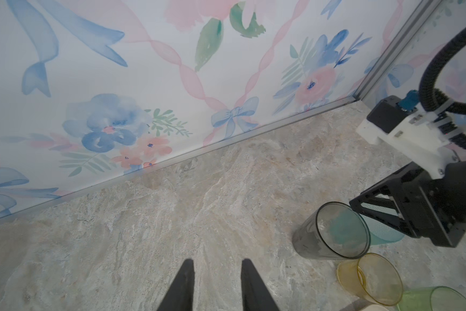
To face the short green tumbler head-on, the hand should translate 35 cm to the right and 26 cm down.
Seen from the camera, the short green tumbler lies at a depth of 32 cm.
